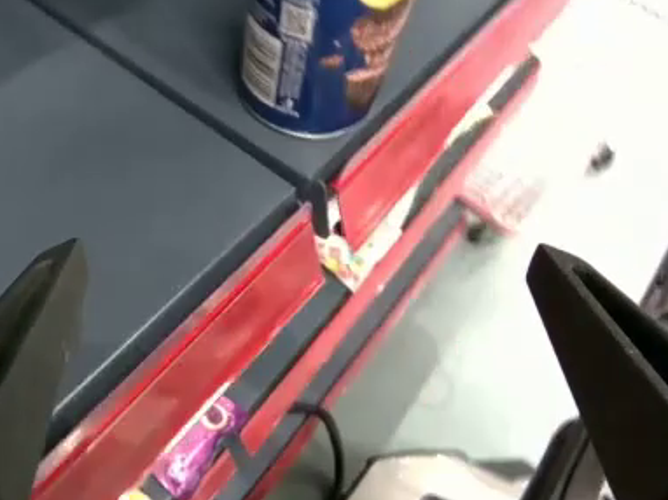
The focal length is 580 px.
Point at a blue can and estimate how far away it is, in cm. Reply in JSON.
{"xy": [329, 7], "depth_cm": 21.1}
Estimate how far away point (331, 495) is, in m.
1.069
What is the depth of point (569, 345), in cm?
11.0
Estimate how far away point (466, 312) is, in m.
1.344
